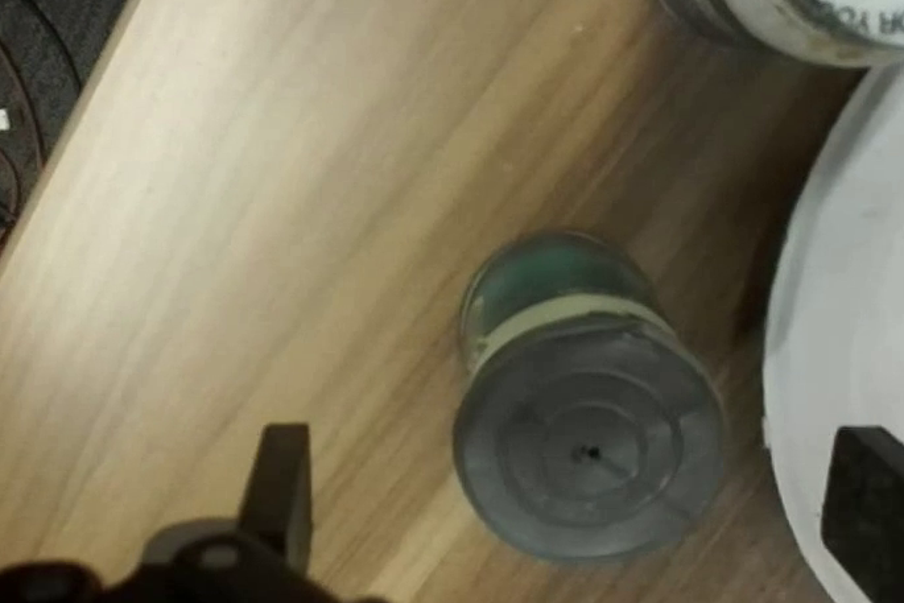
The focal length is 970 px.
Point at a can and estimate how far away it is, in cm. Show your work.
Pixel: (590, 440)
Edge pixels: (461, 396), (717, 396)
Apparent span = 717 − 461 = 256 px
True span ≈ 4.1 cm
Distance = focal length × true span / apparent span = 970 × 4.1 / 256 = 15.5 cm
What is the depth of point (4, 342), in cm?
23.4
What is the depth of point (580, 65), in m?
0.202
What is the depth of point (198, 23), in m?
0.206
